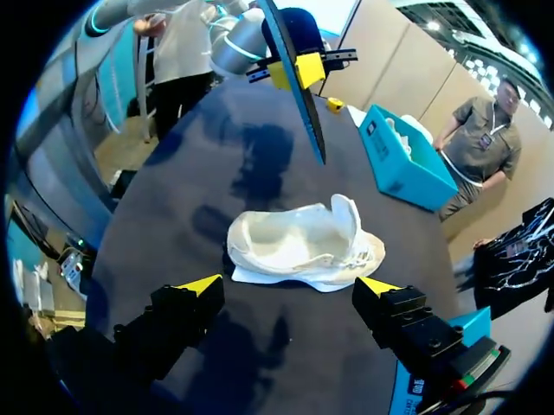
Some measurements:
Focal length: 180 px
distance camera the surface at (246, 110)
Measure in meters. Leave out the unit.
0.548

So how far away from us is the surface at (416, 233) in this picture? Measure in meters. Leave out the unit.
0.445

Of the surface at (235, 118) and the surface at (322, 72), which has the smaller depth?
surface at (322, 72)

Please report how much more distance separates the camera from the surface at (136, 160) than from the surface at (433, 177). Measure in meters. Leave out the unit.
0.767

What is the distance between the camera and the surface at (337, 133)? Measure in meters. Leave out the unit.
0.605

Using depth, how far is the surface at (136, 160) from the surface at (337, 133)? Measure in meters. Leave out the unit.
1.672

